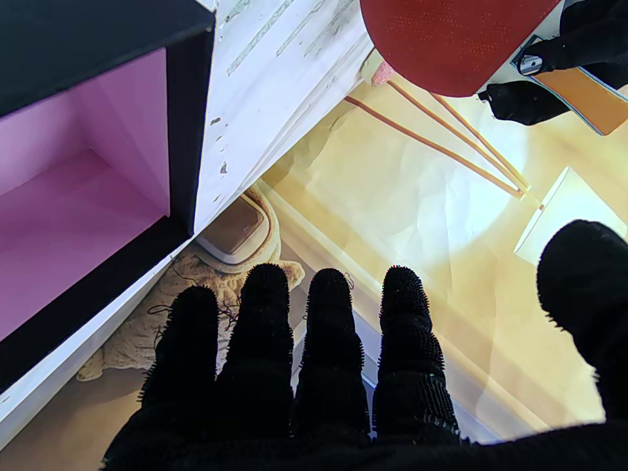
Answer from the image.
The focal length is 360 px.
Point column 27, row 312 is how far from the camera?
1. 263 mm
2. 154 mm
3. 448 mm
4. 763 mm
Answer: 2. 154 mm
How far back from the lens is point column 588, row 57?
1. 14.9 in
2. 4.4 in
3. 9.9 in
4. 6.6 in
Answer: 3. 9.9 in
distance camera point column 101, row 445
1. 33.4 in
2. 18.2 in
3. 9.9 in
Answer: 2. 18.2 in
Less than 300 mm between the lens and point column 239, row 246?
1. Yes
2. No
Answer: 2. No
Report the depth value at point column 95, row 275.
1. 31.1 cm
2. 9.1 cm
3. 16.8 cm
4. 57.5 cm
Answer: 3. 16.8 cm
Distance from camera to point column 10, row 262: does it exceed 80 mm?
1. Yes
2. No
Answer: 1. Yes
